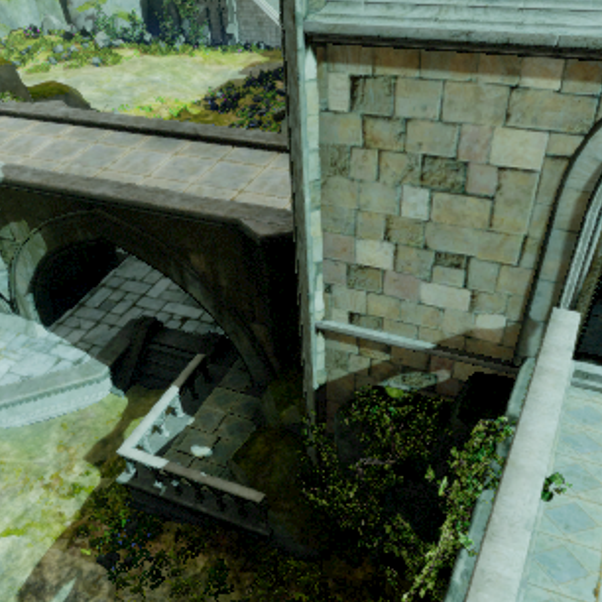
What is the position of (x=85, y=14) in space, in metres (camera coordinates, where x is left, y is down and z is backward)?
(14.49, -18.49, -45.99)

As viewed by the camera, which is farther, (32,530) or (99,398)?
(99,398)

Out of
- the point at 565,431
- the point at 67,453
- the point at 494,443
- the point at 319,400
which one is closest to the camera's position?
the point at 494,443

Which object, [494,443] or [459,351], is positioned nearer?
[494,443]

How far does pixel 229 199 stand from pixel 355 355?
201 inches

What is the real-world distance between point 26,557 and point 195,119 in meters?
25.7

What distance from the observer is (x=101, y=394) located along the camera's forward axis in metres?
17.9

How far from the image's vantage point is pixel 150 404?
689 inches

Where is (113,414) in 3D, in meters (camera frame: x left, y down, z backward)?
(5.35, 3.28, -17.43)

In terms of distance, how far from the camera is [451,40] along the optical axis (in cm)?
777

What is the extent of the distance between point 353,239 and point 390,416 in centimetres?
306

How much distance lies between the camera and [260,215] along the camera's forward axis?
1370 centimetres

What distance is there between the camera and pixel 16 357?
60.1 feet

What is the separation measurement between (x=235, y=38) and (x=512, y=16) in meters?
39.6

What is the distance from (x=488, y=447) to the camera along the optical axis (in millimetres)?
7623

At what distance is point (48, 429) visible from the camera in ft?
56.3

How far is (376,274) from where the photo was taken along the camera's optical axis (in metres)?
10.1

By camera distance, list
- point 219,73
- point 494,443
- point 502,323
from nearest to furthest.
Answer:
point 494,443 < point 502,323 < point 219,73

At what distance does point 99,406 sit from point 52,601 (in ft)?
19.4

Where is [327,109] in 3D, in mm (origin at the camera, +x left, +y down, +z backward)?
(-335, -2423, -8977)

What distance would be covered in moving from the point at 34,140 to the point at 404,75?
43.7 feet

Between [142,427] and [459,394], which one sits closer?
[459,394]

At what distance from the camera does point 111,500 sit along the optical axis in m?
15.0
